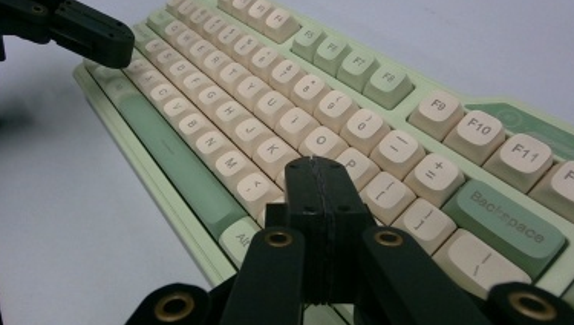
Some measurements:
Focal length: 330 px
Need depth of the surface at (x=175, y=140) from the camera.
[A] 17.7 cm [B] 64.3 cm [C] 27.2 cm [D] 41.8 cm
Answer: [A] 17.7 cm
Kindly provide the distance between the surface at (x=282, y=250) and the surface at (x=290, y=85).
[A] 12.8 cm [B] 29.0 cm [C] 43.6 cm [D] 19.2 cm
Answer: [A] 12.8 cm
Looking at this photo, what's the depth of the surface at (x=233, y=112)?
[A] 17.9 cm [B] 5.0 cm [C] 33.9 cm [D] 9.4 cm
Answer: [A] 17.9 cm
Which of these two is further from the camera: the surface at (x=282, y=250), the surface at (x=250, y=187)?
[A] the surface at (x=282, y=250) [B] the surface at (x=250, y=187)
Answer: [B] the surface at (x=250, y=187)
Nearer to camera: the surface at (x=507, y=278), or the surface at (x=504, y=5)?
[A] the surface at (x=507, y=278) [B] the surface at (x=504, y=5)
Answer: [A] the surface at (x=507, y=278)
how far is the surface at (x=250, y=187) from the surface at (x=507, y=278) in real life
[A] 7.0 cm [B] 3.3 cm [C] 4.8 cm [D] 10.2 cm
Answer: [D] 10.2 cm
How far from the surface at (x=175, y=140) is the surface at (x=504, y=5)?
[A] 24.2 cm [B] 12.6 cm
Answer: [A] 24.2 cm
